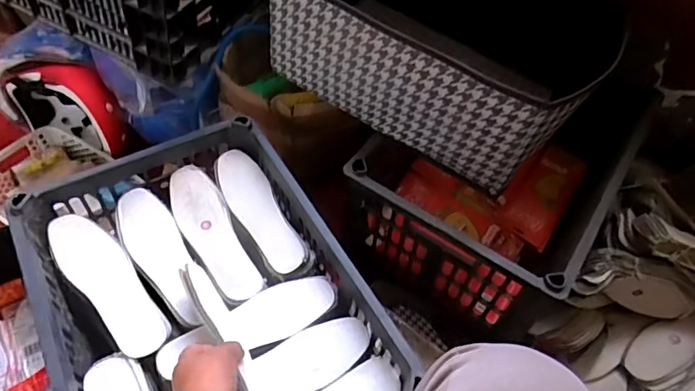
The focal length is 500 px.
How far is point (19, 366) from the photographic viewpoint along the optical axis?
74.8cm

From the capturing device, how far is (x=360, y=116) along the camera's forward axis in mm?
770

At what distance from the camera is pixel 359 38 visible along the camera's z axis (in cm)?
65.2

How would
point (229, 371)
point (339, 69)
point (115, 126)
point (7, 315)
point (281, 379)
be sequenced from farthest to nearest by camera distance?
point (115, 126), point (7, 315), point (339, 69), point (281, 379), point (229, 371)

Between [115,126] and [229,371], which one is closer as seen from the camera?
[229,371]

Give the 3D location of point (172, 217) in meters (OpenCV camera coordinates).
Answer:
(-0.252, 0.031, 0.724)

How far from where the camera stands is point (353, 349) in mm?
609

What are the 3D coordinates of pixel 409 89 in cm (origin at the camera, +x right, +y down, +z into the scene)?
(8.2, -13.8, 65.8)

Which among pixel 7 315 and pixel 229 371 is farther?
pixel 7 315

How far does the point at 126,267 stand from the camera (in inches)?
26.53

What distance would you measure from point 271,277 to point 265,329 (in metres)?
0.082

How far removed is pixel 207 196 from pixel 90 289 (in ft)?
0.651

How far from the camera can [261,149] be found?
754mm

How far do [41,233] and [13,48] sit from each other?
461mm

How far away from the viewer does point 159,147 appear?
745mm

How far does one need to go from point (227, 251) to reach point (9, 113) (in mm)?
639

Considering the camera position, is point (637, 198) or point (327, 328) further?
point (637, 198)

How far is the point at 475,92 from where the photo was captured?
23.99 inches

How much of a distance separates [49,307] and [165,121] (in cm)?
43.6

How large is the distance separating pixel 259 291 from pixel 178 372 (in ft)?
0.590

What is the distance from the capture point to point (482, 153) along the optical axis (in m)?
0.676

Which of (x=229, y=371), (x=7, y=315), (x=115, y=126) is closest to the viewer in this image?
(x=229, y=371)

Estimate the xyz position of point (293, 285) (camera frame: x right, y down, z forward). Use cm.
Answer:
(-7.3, 12.1, 67.6)
